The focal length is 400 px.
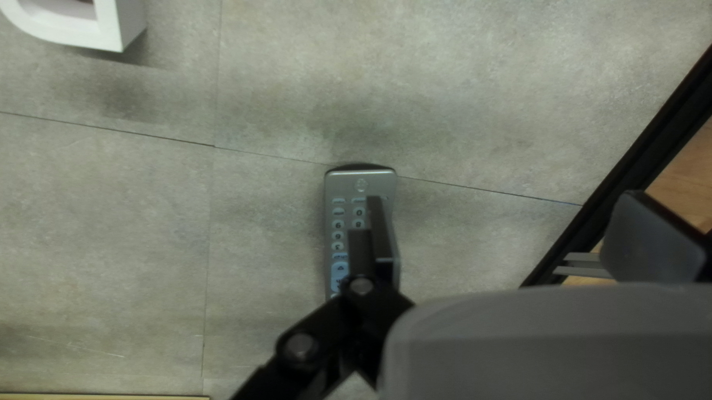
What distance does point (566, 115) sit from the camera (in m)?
0.279

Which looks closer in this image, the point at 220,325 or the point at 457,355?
the point at 457,355

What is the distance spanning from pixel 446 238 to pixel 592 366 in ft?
0.929

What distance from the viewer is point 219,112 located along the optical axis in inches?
9.89

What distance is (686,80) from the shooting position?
0.269 meters

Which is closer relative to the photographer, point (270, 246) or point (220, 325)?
point (270, 246)

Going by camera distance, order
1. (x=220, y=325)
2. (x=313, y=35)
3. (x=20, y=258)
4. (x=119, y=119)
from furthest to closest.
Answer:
(x=220, y=325) → (x=20, y=258) → (x=119, y=119) → (x=313, y=35)

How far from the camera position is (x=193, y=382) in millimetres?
473

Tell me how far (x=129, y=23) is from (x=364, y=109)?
0.136m

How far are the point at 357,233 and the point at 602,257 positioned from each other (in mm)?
97

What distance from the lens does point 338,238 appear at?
0.300 m

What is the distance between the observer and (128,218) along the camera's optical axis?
0.987ft

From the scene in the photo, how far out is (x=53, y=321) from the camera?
37.4 centimetres

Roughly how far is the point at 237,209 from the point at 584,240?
11.65 inches

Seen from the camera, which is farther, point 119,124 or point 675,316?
point 119,124

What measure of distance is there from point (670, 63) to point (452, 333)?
28.9 centimetres

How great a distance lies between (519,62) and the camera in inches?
9.83

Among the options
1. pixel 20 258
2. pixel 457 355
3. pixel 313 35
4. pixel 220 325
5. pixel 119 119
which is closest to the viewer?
pixel 457 355

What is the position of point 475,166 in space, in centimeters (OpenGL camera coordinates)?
(9.2, 2.7, -30.0)

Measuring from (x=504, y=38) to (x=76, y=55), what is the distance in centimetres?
24.5

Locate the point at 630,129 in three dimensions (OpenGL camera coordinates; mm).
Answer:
(203, 53, -292)

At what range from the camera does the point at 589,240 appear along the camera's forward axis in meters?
0.351

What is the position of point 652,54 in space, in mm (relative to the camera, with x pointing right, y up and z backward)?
(192, 95, -255)
